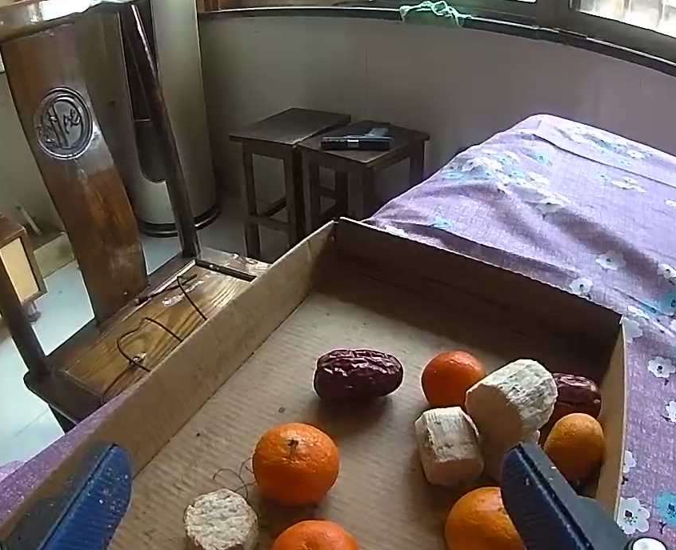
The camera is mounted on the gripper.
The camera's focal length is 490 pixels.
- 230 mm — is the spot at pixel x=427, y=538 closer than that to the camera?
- yep
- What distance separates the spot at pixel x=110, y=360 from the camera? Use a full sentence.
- The range from the camera to the spot at pixel x=110, y=360 is 646 mm.
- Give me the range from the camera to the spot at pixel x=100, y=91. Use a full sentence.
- In this image, the depth of the spot at pixel x=100, y=91 is roughly 1656 mm.
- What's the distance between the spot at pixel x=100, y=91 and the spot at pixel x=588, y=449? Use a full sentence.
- The straight-line distance between the spot at pixel x=100, y=91 and the spot at pixel x=588, y=449 is 1956 mm.
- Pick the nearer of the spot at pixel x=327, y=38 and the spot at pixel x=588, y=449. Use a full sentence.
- When the spot at pixel x=327, y=38 and the spot at pixel x=588, y=449 are compared by distance to the camera, the closer is the spot at pixel x=588, y=449.
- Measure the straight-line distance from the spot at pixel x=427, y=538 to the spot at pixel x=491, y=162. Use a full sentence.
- From the spot at pixel x=427, y=538 to the spot at pixel x=491, y=162 it is 438 mm.
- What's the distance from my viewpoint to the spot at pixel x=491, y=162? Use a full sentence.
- The spot at pixel x=491, y=162 sits 526 mm from the camera.
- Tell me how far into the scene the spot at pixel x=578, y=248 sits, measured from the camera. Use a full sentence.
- Seen from the camera, the spot at pixel x=578, y=248 lies at a depth of 406 mm.
